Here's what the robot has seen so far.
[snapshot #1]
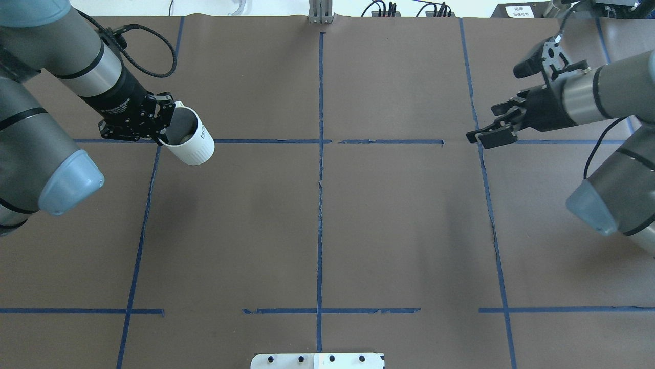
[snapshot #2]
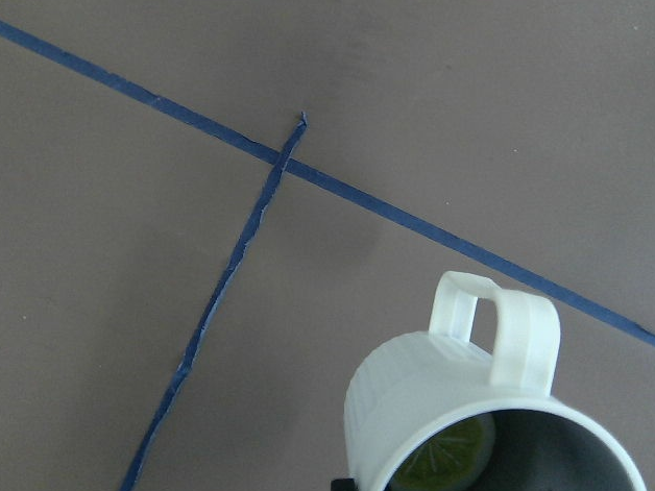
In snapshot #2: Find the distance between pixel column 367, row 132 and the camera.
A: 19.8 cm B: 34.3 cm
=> B
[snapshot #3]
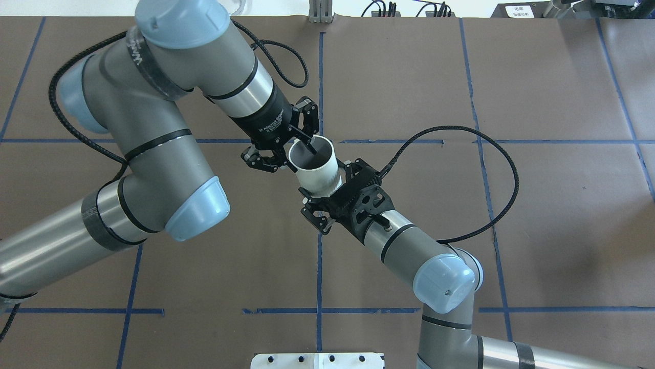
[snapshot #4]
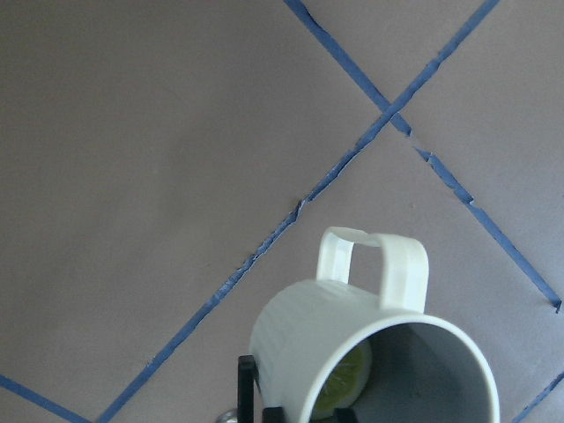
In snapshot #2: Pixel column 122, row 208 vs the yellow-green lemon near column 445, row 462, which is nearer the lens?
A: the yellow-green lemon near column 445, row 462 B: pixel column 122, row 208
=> A
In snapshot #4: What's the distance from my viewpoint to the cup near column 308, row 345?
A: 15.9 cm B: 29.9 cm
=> A
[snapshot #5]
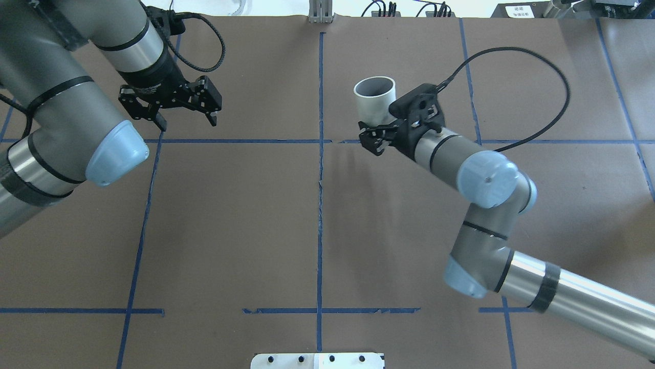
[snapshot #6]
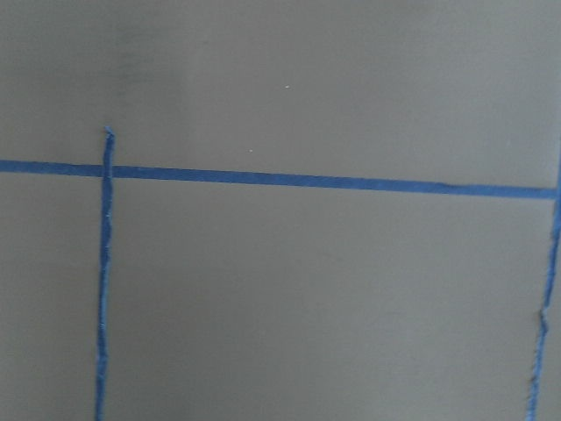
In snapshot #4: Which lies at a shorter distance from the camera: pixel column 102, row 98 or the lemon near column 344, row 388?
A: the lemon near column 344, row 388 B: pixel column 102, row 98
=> A
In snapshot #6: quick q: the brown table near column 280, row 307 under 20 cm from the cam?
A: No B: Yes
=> A
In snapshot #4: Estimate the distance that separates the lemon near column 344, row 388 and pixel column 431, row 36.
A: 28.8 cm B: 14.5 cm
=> A
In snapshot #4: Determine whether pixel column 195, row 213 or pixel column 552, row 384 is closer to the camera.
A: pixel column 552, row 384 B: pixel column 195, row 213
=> B
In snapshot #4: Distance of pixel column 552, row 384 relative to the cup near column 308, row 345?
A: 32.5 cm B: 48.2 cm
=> B
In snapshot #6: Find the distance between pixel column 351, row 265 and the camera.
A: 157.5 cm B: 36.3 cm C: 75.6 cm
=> B
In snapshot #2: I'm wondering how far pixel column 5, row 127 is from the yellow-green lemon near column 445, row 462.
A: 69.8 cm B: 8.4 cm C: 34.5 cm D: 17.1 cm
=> C
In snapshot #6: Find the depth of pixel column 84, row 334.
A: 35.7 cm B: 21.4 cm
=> A
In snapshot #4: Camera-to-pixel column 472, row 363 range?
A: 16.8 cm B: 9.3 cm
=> A
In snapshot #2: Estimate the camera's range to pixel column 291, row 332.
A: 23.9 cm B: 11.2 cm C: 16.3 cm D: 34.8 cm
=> D
